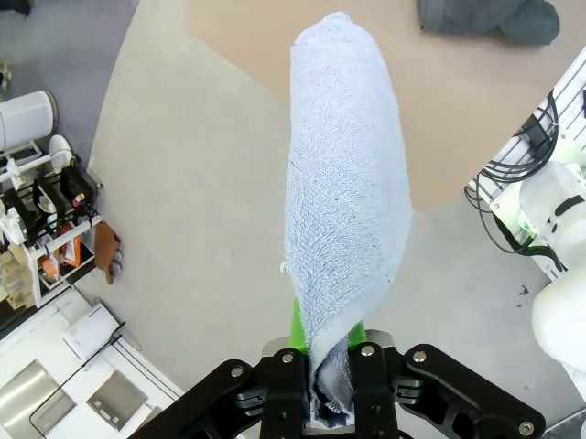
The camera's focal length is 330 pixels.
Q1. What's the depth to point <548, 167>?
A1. roughly 1.6 ft

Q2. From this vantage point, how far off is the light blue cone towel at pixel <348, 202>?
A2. roughly 0.4 ft

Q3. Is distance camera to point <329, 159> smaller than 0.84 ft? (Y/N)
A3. Y

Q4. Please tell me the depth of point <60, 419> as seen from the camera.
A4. roughly 7.0 ft

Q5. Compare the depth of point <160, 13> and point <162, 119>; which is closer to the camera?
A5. point <160, 13>

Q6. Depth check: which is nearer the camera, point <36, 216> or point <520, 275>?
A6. point <520, 275>

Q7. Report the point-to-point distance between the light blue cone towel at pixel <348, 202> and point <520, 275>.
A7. roughly 5.1 ft

